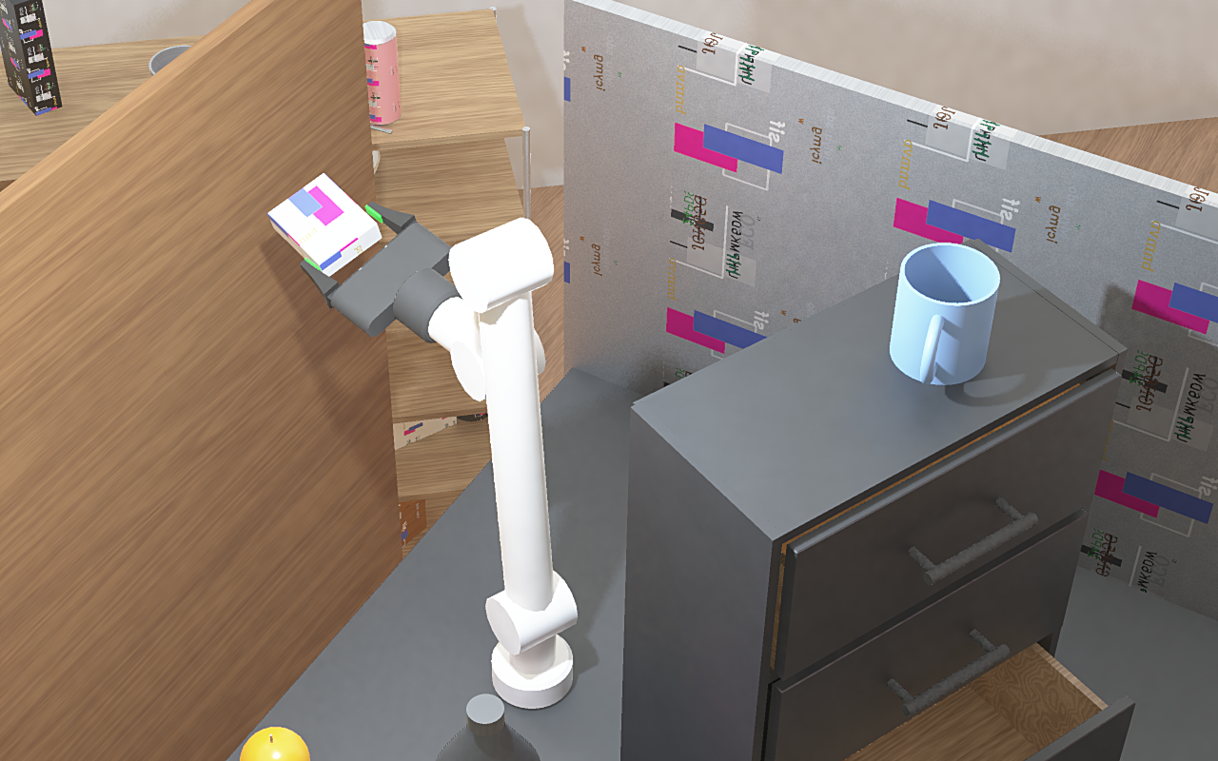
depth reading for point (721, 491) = 1.60 metres.
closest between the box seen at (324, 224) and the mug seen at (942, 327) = The mug.
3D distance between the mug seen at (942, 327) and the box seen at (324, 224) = 0.69 metres.
